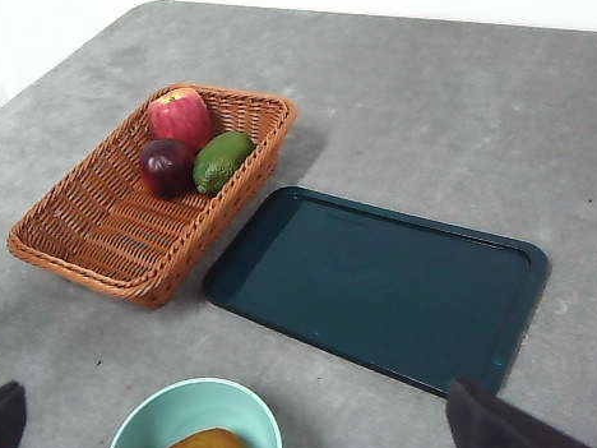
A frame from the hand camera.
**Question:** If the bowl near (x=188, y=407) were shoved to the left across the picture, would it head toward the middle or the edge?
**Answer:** the edge

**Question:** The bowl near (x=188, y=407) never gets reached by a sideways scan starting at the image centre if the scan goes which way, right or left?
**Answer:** right

